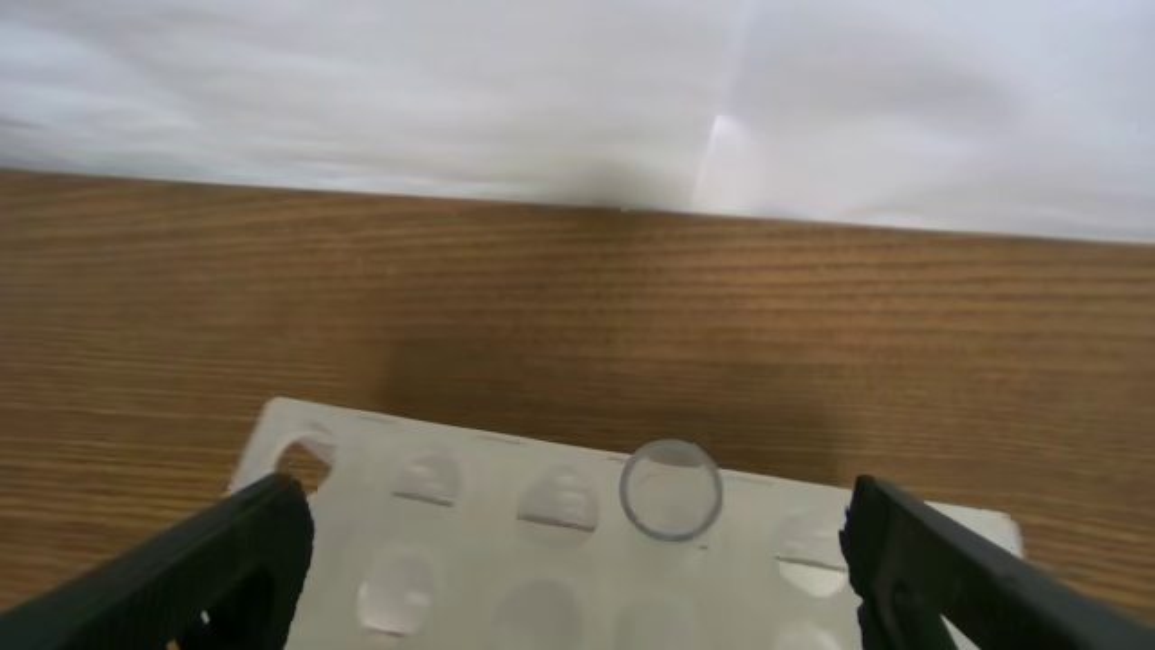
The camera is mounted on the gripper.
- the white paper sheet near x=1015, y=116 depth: 228 millimetres
